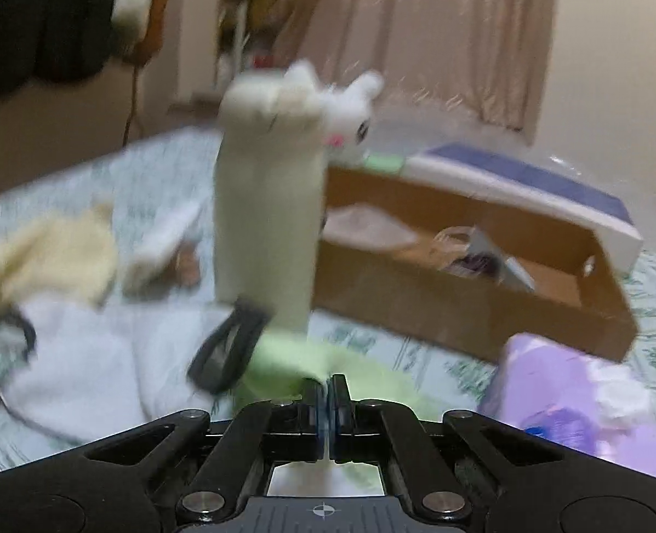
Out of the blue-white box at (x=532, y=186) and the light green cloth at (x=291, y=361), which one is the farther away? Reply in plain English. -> Between the blue-white box at (x=532, y=186) and the light green cloth at (x=291, y=361), the one lying at greater depth is the blue-white box.
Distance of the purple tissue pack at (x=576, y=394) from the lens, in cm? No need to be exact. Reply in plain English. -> The estimated depth of the purple tissue pack at (x=576, y=394) from the camera is 16 cm.
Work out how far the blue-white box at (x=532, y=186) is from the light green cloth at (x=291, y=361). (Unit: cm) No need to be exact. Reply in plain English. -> distance from the blue-white box at (x=532, y=186) to the light green cloth at (x=291, y=361) is roughly 54 cm
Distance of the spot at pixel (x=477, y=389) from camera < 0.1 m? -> no
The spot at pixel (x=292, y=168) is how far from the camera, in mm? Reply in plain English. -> The spot at pixel (x=292, y=168) appears at a camera distance of 214 mm.
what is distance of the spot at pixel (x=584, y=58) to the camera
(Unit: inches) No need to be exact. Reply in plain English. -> The range from the camera to the spot at pixel (x=584, y=58) is 39 in.
